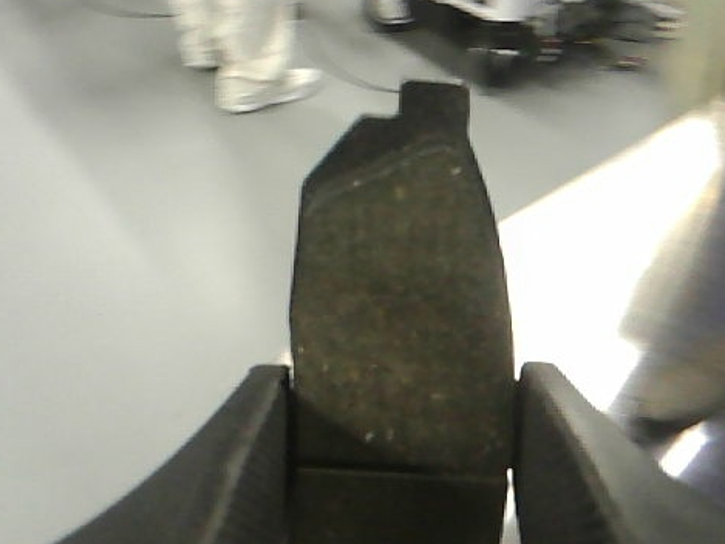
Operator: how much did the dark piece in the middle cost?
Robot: can't tell from the photo
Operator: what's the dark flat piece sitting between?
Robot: the two dark gripper fingers
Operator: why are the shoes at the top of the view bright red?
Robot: They aren't red, the shoes are white or off-white.
Operator: Please tell me whether point x=565, y=478 or the point at x=696, y=377 is farther from the camera.
Robot: the point at x=696, y=377
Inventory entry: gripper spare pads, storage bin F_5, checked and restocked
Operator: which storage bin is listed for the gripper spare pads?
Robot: The spare pads are listed in bin F_5.
